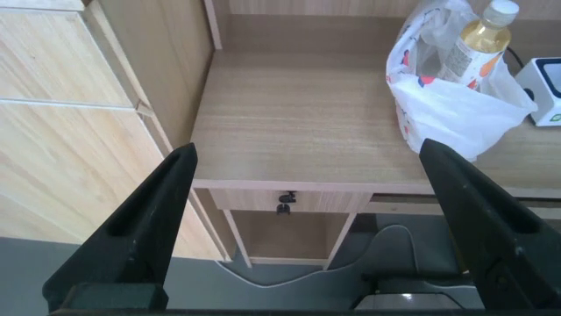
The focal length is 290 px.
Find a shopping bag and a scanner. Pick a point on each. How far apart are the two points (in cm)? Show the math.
Shopping bag: at (456, 104), depth ≈ 40.4 cm
Scanner: at (547, 88), depth ≈ 49.2 cm
Difference in the image plane ≈ 21.3 cm
Depth difference = 49.2 - 40.4 = 8.8 cm
Distance = sqrt(difference in the image plane^2 + depth difference^2) = sqrt(21.3^2 + 8.8^2) = 23.0 cm
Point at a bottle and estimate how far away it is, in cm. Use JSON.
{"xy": [478, 35], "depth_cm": 43.9}
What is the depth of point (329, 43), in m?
0.649
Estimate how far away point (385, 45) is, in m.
0.650
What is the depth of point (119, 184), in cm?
58.0
